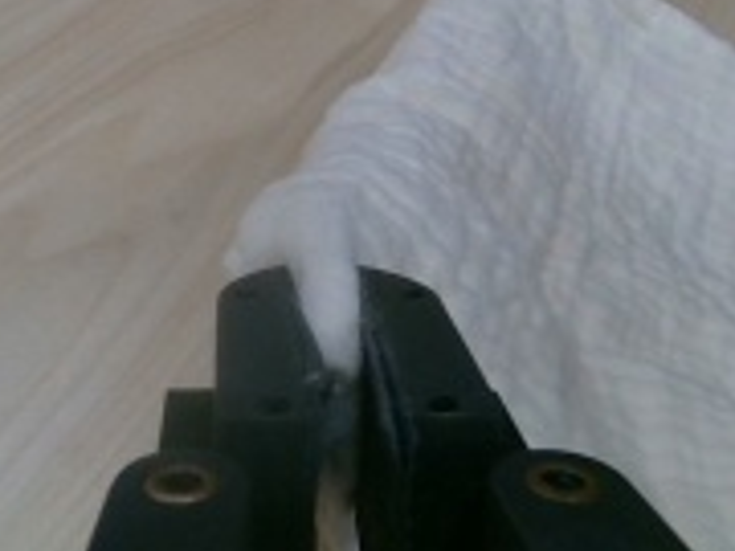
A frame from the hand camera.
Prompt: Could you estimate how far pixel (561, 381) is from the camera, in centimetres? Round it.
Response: 21 cm

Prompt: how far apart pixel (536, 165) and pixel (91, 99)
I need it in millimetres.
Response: 115 mm

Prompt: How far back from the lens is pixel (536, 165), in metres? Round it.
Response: 0.24 m

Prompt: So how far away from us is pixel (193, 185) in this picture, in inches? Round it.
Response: 8 in

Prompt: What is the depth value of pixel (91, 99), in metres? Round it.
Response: 0.21 m

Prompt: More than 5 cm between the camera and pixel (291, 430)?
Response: Yes

